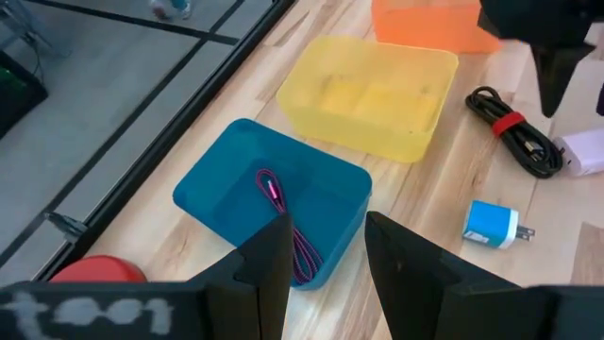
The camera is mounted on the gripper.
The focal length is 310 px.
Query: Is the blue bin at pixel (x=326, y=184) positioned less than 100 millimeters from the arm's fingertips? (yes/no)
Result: no
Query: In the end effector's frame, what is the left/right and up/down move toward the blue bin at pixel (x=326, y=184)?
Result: 15 millimeters right / 80 millimeters down
